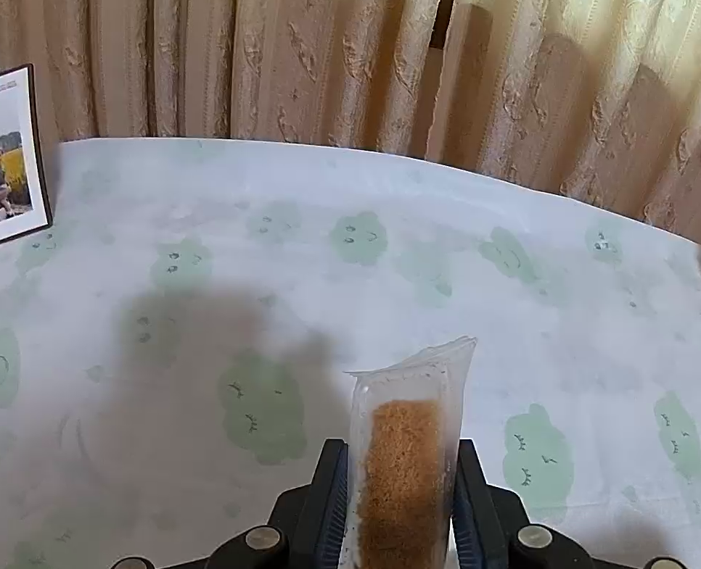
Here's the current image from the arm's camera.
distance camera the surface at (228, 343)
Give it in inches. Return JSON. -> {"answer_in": 10.1}
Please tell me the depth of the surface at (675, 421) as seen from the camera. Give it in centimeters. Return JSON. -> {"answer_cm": 24.2}
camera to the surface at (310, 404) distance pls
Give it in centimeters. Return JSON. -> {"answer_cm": 23.1}
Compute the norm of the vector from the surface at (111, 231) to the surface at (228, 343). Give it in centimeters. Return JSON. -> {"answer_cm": 16.0}
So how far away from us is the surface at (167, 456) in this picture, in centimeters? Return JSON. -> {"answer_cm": 19.8}
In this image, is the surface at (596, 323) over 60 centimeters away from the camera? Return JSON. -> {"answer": false}
